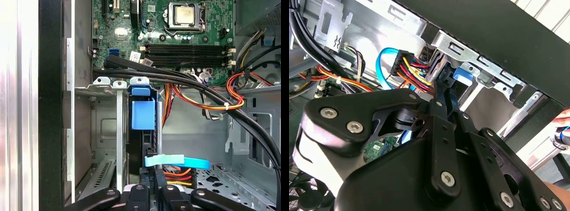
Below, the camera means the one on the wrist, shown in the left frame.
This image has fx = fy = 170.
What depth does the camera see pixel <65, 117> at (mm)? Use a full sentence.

The depth of pixel <65, 117> is 144 millimeters.

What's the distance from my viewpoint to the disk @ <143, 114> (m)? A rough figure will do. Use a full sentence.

The disk @ <143, 114> sits 0.16 meters from the camera.

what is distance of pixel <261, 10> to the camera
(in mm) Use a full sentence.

In this image, the depth of pixel <261, 10> is roughly 249 millimeters.

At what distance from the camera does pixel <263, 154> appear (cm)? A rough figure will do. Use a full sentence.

Pixel <263, 154> is at a depth of 29 centimeters.

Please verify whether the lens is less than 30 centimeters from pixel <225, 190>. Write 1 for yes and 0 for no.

1

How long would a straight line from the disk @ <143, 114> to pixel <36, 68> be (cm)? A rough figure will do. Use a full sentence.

Between the disk @ <143, 114> and pixel <36, 68>, the distance is 25 centimeters.

